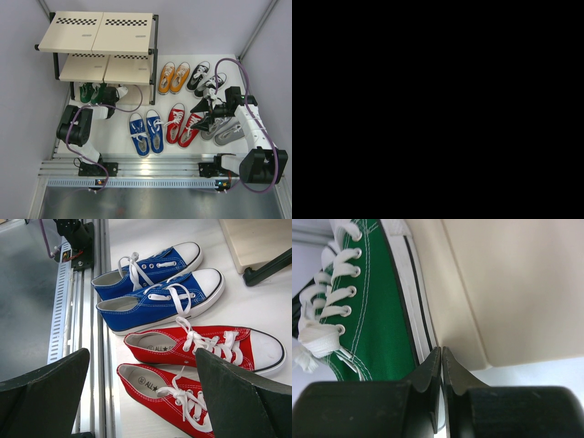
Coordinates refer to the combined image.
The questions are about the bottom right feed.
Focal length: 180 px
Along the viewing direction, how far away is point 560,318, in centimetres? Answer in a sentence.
In camera coordinates, point 560,318 has a depth of 8.9 centimetres.

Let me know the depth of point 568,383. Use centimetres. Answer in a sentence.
Along the camera's viewing axis, point 568,383 is 11.1 centimetres out.

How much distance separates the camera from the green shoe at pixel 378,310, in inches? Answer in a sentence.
The estimated depth of the green shoe at pixel 378,310 from the camera is 6.5 inches.

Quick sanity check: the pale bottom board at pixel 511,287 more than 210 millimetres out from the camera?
No

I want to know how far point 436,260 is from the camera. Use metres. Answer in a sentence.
From where the picture was taken, point 436,260 is about 0.142 metres away.

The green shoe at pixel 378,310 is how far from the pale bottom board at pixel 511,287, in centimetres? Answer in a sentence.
The 3D distance between the pale bottom board at pixel 511,287 and the green shoe at pixel 378,310 comes to 11.6 centimetres.

